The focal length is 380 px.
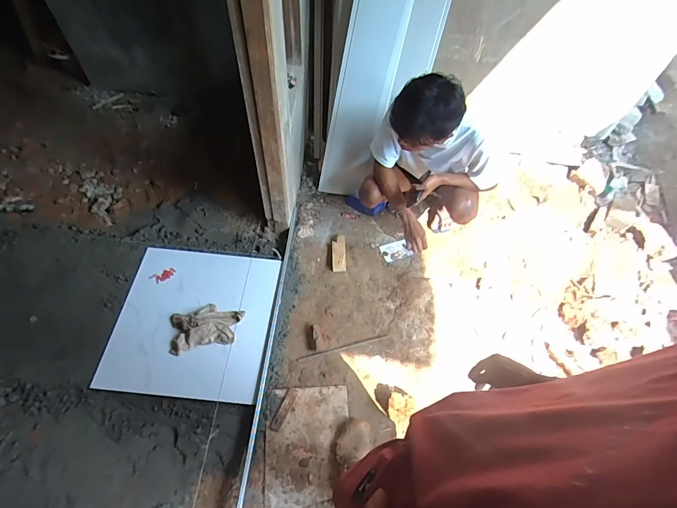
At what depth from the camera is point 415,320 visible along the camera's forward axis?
1.521 m

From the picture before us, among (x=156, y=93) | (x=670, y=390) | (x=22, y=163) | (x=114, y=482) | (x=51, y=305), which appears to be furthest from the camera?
(x=156, y=93)

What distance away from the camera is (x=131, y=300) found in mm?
1472

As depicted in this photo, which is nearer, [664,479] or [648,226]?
[664,479]

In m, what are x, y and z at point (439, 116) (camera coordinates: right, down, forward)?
(0.300, -0.409, 1.137)

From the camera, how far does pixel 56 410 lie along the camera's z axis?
1.304m

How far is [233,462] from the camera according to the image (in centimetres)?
128.2

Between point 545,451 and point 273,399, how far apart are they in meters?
1.215

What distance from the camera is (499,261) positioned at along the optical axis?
1746mm

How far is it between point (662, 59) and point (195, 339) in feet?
7.698

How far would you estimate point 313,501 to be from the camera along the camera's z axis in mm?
1240

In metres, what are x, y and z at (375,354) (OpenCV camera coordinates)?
(0.141, 0.386, 1.471)

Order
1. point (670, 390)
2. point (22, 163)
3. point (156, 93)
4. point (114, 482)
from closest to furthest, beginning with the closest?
point (670, 390)
point (114, 482)
point (22, 163)
point (156, 93)

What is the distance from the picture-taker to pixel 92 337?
1408 mm

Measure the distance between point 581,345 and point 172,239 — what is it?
178.6 cm

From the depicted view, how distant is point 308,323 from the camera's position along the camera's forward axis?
155.6 centimetres

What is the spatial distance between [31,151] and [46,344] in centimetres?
110.3

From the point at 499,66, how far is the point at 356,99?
663mm

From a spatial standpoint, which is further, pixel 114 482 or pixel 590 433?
pixel 114 482

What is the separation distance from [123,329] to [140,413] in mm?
305

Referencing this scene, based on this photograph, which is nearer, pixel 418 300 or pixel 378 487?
pixel 378 487

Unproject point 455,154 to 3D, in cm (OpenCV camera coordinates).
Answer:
(42.3, -35.8, 138.2)

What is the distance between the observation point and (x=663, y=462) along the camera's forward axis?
0.643ft
